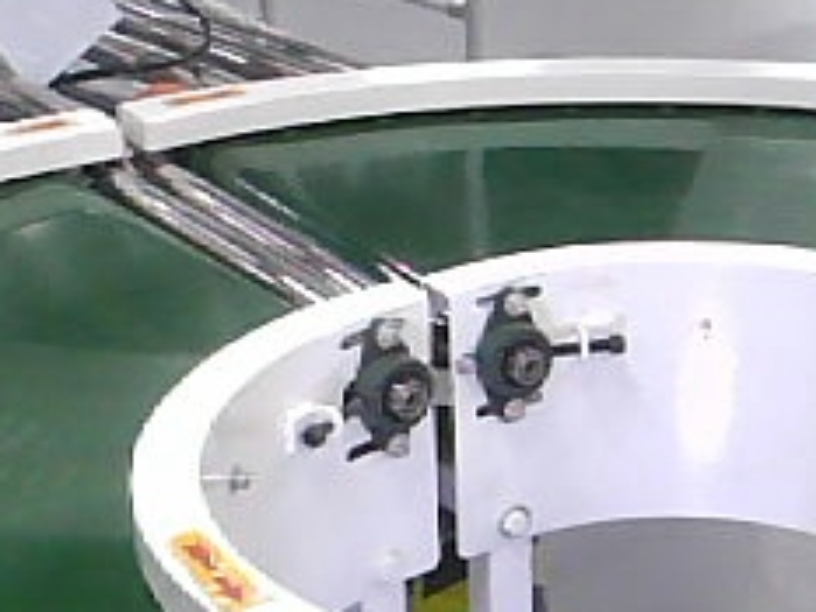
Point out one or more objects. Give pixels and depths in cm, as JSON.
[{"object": "white control box", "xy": [33, 8], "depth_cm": 203.4}, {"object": "white inner conveyor ring", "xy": [597, 505], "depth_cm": 140.5}]
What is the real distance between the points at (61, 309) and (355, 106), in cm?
50.1
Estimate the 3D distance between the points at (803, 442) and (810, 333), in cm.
9.3
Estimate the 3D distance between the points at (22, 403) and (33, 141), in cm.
49.9
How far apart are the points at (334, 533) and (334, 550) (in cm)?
1.4
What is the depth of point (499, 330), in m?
1.296
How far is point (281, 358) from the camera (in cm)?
116.9
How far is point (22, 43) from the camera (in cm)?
203.5
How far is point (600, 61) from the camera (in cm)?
180.7
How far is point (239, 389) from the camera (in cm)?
112.8
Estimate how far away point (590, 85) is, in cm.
180.7
